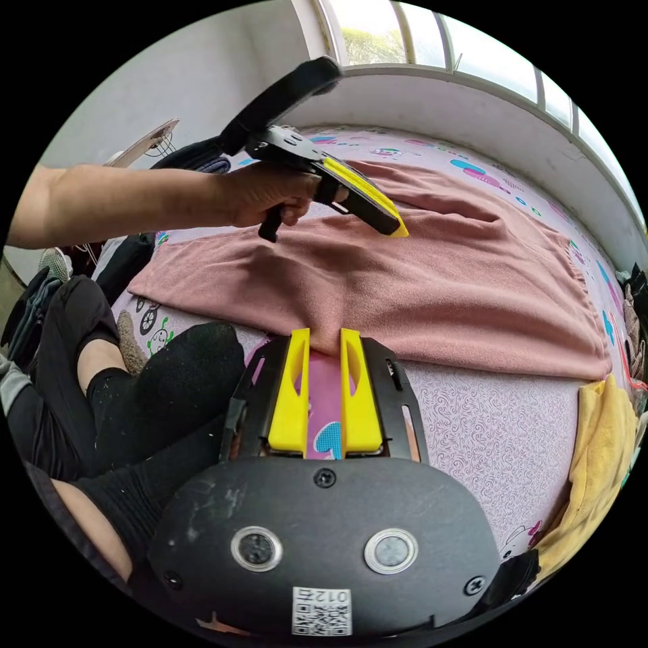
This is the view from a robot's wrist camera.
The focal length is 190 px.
Distance between the spot at (346, 273) and the spot at (476, 426) please
Answer in cm. Roughly is fine. Format: JSON
=> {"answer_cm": 51}
How far is the spot at (334, 352) from me, looking through this camera (cm)? Roughly is fine. Format: JSON
=> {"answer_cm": 43}
Estimate the distance from the camera to the spot at (227, 344). Answer in cm. Roughly is fine. Format: JSON
=> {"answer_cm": 36}
Does the spot at (393, 306) lie farther from the camera than the spot at (227, 358)? Format: JSON
=> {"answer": true}
In this picture, how far from the camera is the spot at (346, 273) (cm)? Roughly is fine. Format: JSON
=> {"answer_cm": 51}
What's the straight distance from the spot at (334, 352) over to the spot at (227, 358) (cm)? Roughly is fine. Format: JSON
=> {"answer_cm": 23}
Let me know the depth of the spot at (476, 426). Answer in cm. Roughly is fine. Format: JSON
=> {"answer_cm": 32}
Straight-line distance, the spot at (227, 344) to the spot at (393, 306) (cm)? Roughly is fine. Format: JSON
=> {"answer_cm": 39}
